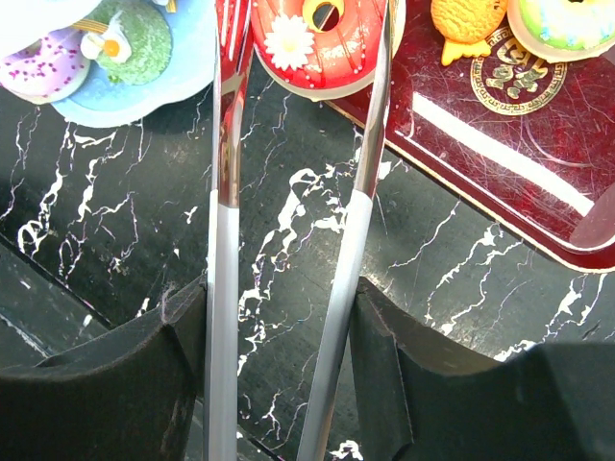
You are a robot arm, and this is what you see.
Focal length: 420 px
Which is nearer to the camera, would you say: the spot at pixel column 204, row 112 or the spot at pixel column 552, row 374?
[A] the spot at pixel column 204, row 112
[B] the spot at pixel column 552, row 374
[B]
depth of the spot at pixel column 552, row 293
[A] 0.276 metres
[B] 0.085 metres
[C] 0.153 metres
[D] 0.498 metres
[A]
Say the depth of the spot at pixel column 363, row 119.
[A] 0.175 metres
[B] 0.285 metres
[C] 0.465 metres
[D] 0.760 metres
[B]
